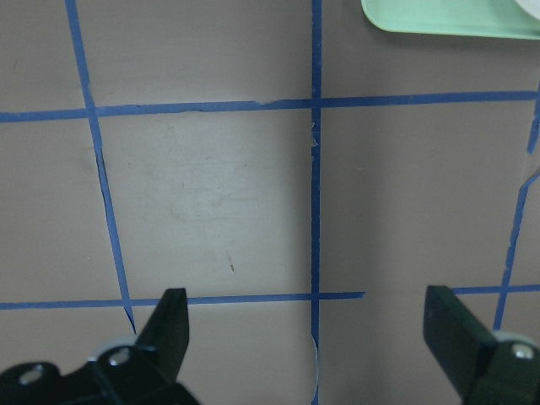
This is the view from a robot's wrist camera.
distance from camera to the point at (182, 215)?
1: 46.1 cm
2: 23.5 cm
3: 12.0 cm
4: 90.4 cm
1
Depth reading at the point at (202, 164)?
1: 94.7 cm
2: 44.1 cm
2
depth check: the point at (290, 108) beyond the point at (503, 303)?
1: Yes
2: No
2
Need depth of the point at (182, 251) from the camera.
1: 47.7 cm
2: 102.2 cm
1
